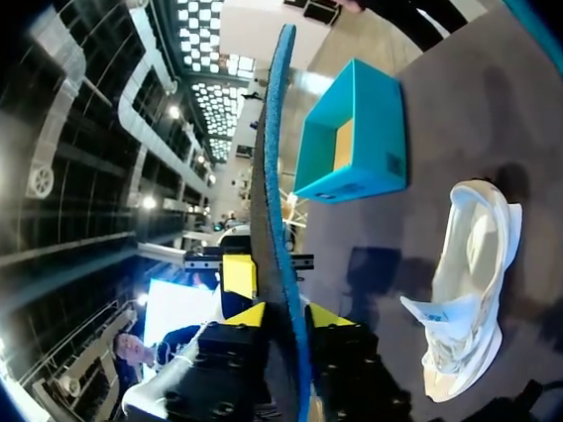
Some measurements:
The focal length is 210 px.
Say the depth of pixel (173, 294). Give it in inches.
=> 64.1 in
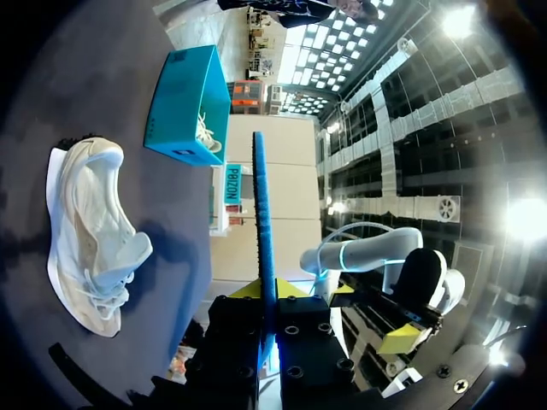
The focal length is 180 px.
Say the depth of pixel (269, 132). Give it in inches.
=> 99.5 in
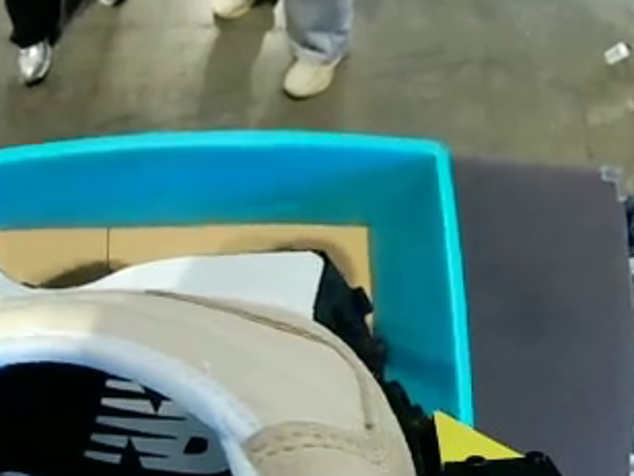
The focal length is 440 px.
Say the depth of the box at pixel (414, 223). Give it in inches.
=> 10.0 in
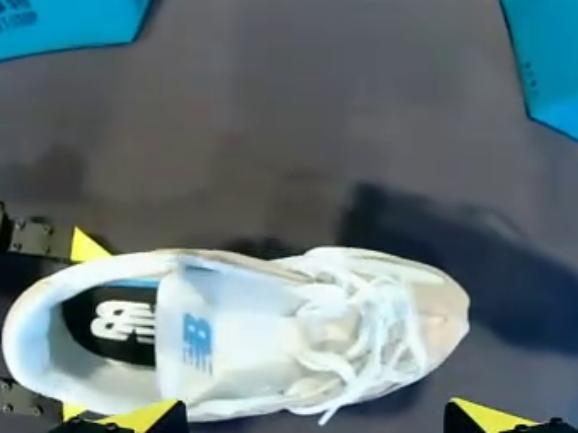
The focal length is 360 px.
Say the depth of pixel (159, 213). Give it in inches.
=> 9.9 in
